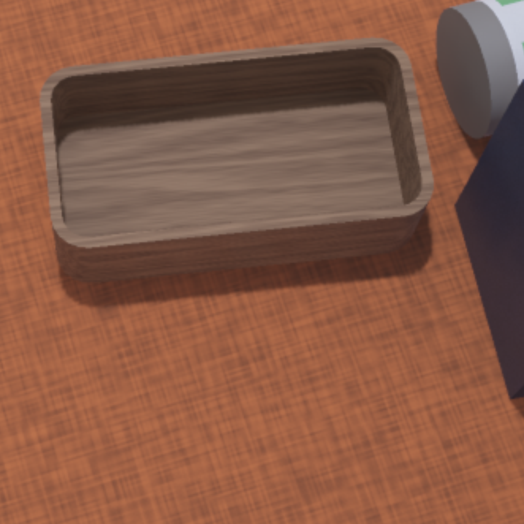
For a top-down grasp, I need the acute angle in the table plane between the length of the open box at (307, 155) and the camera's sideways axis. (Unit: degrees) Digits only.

8

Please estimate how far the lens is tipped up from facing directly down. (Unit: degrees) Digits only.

21

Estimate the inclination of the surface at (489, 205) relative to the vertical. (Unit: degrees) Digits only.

0

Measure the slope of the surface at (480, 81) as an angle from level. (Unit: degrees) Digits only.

89

